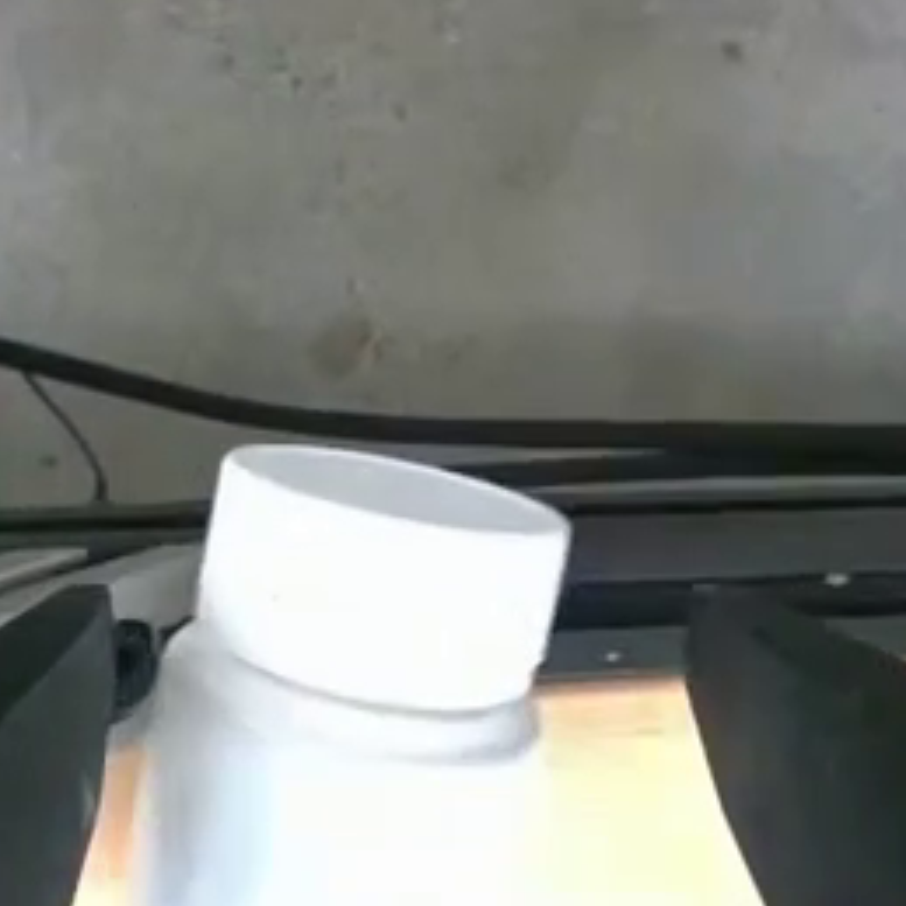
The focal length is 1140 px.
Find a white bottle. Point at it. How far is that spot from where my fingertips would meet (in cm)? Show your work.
Where the fingertips would meet: at (433, 648), depth ≈ 10.9 cm
White bottle: at (341, 722), depth ≈ 11.2 cm
Forward = object depth - fingertip depth = 11.2 - 10.9 = 0.3 cm
Right of the fingertips ≈ -0.9 cm
Down from the fingertips ≈ 0.8 cm
Distance = √(forward² + right² + down²) = √(0.3² + (-0.9)² + 0.8²) = 1.2 cm
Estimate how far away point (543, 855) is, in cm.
15.2
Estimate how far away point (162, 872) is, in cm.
11.8
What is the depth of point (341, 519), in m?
0.11
